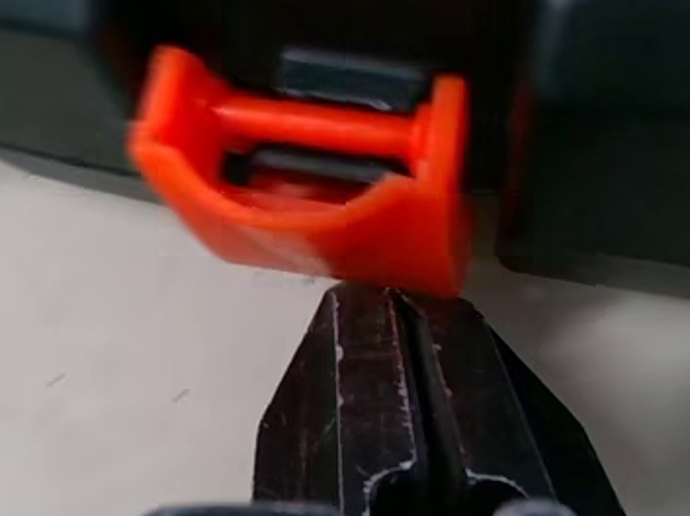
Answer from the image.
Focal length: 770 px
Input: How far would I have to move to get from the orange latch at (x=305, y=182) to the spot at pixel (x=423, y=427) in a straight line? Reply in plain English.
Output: 1.1 in or so.
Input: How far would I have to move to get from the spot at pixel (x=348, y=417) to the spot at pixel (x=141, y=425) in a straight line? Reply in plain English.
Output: 1.9 in or so.
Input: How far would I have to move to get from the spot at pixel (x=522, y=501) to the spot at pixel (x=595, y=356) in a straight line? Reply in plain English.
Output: 1.6 in or so.
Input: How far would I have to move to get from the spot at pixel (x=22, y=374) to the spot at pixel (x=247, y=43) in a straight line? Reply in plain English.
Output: 2.5 in or so.
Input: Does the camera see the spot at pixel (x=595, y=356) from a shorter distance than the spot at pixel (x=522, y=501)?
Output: no
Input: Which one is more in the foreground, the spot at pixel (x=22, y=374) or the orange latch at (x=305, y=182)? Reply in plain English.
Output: The orange latch at (x=305, y=182) is in front.
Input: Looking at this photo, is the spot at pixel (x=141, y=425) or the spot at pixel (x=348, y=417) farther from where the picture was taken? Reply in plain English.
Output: My answer is the spot at pixel (x=141, y=425).
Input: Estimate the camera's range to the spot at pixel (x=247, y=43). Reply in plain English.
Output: That's 2.9 in.
